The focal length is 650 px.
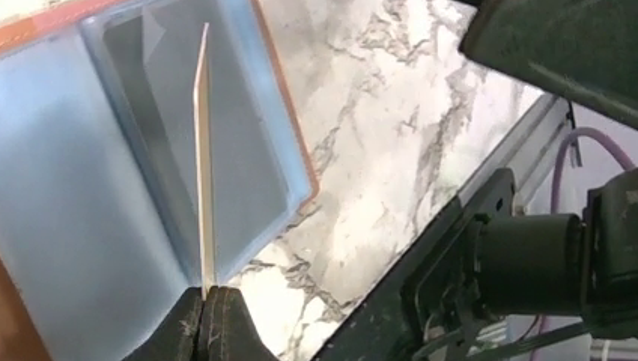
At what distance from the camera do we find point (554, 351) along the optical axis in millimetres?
587

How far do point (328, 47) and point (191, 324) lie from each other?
0.713 feet

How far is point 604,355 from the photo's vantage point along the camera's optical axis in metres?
0.712

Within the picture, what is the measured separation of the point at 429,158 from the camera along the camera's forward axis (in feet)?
1.312

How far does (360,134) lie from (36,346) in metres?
0.205

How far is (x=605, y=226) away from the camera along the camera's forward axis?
36.8cm

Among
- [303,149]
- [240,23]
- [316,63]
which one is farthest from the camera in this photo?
[316,63]

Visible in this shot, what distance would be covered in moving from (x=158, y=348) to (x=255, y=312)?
148mm

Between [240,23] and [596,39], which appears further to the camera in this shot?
[240,23]

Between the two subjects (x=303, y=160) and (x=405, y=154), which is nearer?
(x=303, y=160)

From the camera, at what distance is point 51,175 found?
16.1cm

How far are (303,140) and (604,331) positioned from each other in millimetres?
214

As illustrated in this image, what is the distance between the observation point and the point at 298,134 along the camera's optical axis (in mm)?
271

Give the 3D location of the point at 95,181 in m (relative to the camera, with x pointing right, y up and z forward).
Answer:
(-0.062, 0.000, 0.175)

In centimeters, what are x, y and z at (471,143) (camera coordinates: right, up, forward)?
(10.2, 2.4, 46.2)

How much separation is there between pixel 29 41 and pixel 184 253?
79 millimetres

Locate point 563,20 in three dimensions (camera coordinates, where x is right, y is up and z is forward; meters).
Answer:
(0.047, 0.031, 0.134)

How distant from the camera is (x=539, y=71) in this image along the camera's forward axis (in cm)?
13.8

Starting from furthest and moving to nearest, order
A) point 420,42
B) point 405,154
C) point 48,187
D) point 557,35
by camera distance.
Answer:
point 420,42
point 405,154
point 48,187
point 557,35

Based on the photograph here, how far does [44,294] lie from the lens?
15.5cm

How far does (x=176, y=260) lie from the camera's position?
20.3 cm

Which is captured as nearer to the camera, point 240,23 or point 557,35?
point 557,35

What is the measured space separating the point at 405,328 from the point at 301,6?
0.176 meters
